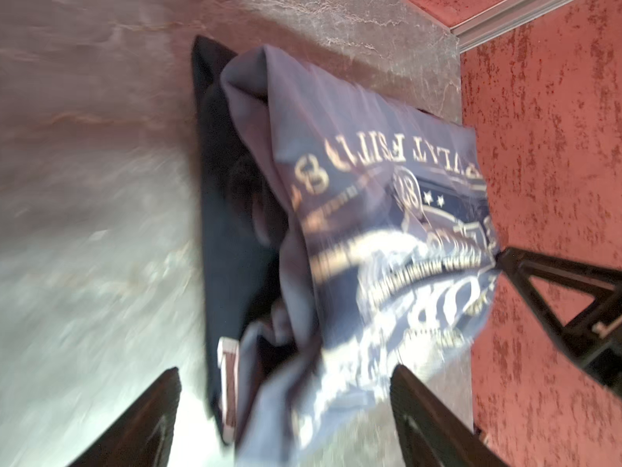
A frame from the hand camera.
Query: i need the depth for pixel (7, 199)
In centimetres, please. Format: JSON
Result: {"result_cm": 11.1}
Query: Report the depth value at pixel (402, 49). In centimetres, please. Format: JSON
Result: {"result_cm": 34.3}
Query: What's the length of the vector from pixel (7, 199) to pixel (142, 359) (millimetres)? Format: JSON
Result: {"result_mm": 105}
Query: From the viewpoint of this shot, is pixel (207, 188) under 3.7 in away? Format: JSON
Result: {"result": false}
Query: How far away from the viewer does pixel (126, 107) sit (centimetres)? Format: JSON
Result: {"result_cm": 14.3}
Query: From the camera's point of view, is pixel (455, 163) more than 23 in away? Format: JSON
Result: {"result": false}
